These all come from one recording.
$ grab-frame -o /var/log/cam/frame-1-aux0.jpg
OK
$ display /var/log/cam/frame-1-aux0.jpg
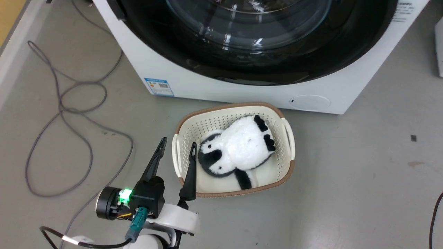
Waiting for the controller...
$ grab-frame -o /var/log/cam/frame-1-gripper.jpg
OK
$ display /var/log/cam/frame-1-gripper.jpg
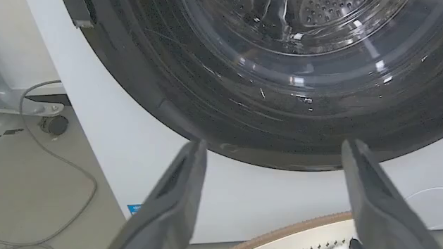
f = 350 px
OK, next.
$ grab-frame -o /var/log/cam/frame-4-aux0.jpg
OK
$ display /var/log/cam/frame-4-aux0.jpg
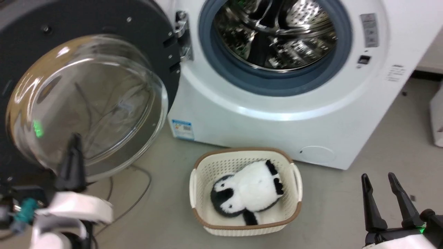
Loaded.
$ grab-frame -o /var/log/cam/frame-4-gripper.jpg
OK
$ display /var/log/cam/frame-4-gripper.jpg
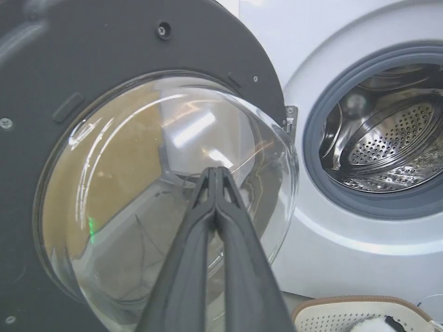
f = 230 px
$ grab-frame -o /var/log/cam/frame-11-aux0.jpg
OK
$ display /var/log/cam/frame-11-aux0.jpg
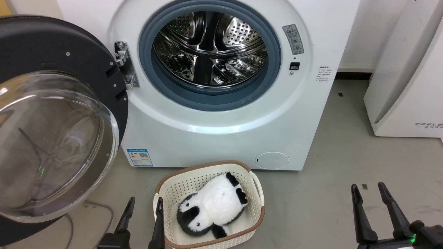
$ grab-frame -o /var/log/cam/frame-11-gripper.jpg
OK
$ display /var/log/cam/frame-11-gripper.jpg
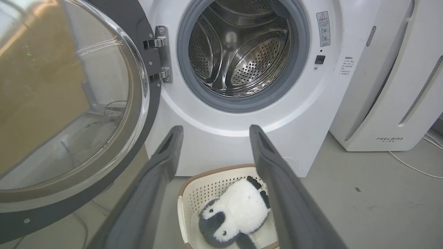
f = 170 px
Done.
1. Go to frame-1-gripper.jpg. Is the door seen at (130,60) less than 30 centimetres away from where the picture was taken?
nope
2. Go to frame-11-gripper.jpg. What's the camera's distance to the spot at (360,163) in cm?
The distance between the lens and the spot at (360,163) is 77.8 centimetres.
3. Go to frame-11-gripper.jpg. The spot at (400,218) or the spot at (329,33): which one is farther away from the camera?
Between the spot at (400,218) and the spot at (329,33), the greater distance from the camera belongs to the spot at (400,218).
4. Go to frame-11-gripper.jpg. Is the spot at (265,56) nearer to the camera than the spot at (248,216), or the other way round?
Between the spot at (248,216) and the spot at (265,56), the one that comes first in depth is the spot at (248,216).
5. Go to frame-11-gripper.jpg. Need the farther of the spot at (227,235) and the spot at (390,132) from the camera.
Comparing the spot at (227,235) with the spot at (390,132), the object at greater depth is the spot at (390,132).
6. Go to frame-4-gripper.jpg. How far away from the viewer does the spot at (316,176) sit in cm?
From the look of it, the spot at (316,176) is 47.1 centimetres from the camera.
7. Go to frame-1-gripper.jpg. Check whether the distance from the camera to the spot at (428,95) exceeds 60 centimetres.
nope
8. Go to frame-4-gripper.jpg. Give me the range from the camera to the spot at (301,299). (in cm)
The camera's distance to the spot at (301,299) comes out to 62.5 centimetres.
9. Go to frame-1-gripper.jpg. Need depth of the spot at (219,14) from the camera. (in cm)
The spot at (219,14) has a depth from the camera of 39.5 centimetres.
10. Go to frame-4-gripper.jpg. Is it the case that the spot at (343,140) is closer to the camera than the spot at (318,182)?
nope
